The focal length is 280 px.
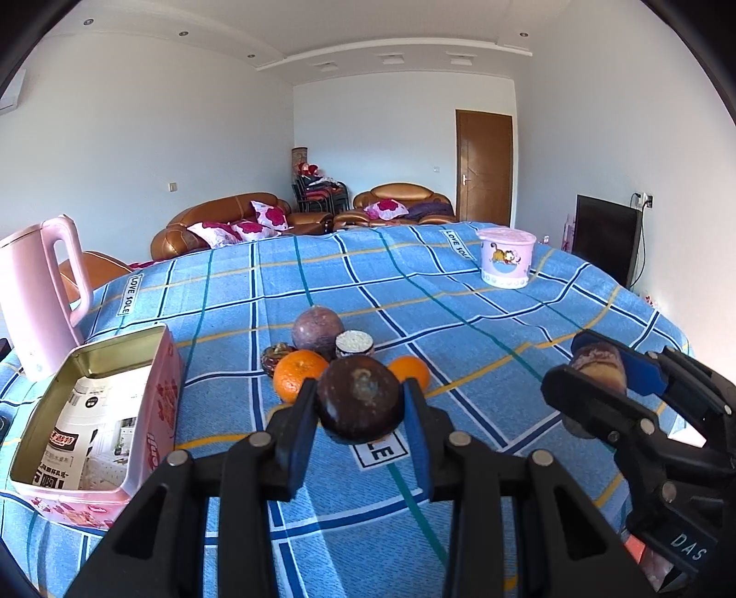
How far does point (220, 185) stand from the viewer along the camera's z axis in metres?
2.717

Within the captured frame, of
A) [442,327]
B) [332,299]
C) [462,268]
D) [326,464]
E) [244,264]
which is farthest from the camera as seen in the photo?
[462,268]

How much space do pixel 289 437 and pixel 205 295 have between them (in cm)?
37.4

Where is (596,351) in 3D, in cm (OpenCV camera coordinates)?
(10.5, 1.6, 9.1)

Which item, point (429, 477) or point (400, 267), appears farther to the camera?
point (400, 267)

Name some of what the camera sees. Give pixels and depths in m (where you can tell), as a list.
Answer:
- dark round fruit [359, 399]: 0.104 m
- tabletop [460, 322]: 0.313 m
- pink tin [92, 414]

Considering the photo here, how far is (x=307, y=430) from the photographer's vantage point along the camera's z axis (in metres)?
0.092

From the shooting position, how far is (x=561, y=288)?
1.196 feet

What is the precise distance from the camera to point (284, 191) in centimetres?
396.3

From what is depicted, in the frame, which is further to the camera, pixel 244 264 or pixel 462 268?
pixel 462 268

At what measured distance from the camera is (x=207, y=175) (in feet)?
8.187

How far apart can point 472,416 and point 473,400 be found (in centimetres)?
1.8

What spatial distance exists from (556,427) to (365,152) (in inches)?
177.18

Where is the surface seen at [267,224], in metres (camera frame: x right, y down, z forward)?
(-0.993, -0.966, 2.800)

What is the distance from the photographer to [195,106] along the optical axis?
6.619 feet

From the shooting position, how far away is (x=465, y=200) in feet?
12.592

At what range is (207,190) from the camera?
2.551 meters

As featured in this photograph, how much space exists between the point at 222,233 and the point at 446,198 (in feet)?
9.585
